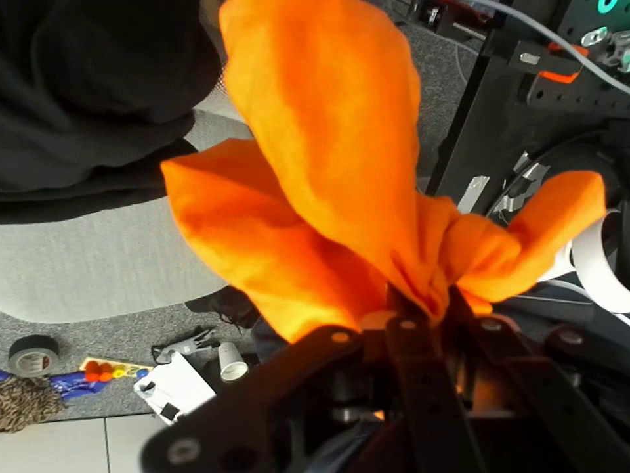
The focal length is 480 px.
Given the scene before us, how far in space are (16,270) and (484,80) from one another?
0.654 meters

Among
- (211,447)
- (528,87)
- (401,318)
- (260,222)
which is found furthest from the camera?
(528,87)

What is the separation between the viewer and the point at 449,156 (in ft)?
1.380

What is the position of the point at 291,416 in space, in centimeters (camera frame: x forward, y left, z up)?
(10.4, 0.5, -3.9)

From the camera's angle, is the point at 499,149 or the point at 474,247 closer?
the point at 474,247

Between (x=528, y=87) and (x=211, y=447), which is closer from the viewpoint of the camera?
(x=211, y=447)

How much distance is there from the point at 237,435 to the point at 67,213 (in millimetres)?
420

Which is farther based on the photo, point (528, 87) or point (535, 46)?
point (528, 87)

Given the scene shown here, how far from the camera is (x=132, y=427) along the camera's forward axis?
161.5cm

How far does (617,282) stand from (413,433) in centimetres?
39.8

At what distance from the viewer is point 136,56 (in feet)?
0.907

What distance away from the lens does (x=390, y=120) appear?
5.71 inches

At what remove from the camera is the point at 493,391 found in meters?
0.111

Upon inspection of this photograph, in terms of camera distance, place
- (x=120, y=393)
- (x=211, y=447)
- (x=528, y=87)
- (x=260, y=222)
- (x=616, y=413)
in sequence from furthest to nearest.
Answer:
(x=120, y=393), (x=528, y=87), (x=260, y=222), (x=616, y=413), (x=211, y=447)

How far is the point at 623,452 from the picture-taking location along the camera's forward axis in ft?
0.238

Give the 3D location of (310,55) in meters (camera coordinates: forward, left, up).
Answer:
(0.146, 0.001, 0.055)

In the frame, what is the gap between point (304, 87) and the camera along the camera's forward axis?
5.71 inches

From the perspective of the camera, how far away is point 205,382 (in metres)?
1.594

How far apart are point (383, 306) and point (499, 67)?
0.305 m

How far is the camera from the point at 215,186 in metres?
0.163

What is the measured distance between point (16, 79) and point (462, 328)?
0.247 metres

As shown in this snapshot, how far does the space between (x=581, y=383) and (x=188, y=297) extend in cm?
78.3

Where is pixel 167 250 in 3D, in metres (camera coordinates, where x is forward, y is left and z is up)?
(0.764, 0.231, -0.022)
